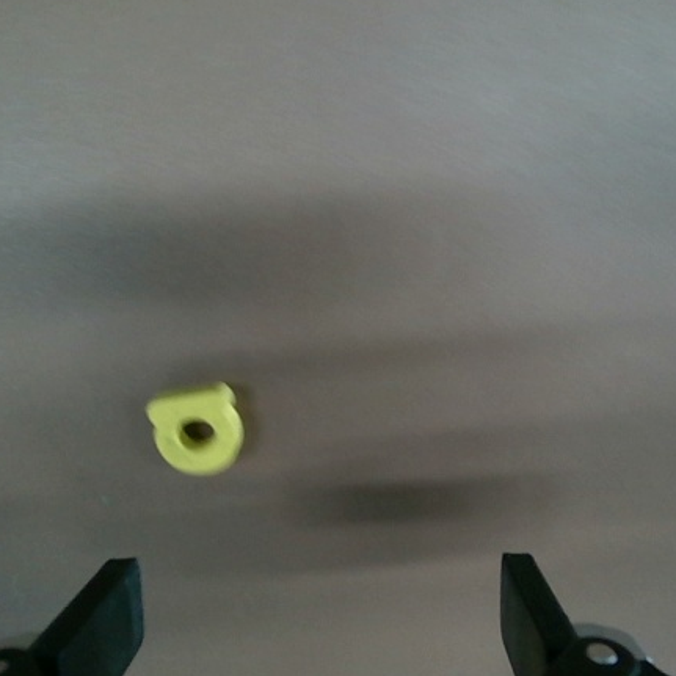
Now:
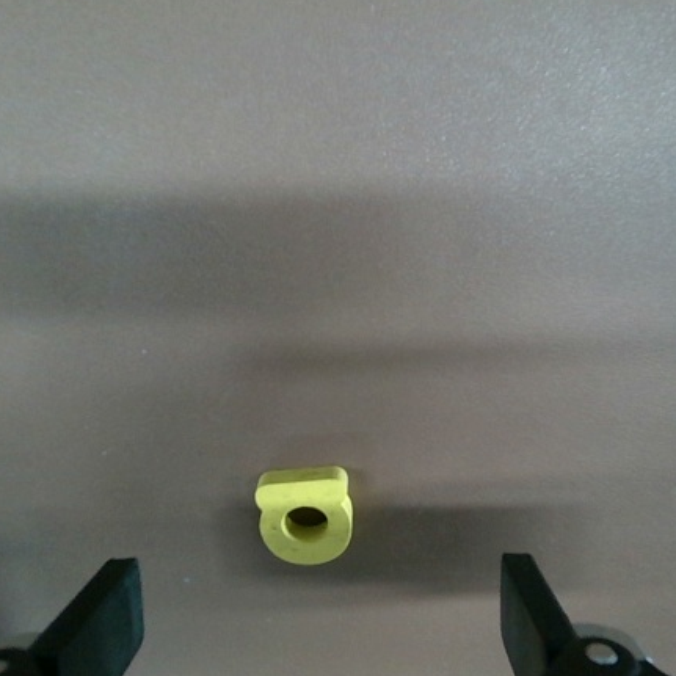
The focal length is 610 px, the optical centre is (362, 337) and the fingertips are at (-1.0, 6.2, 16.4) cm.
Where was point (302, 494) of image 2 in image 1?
[188, 408]
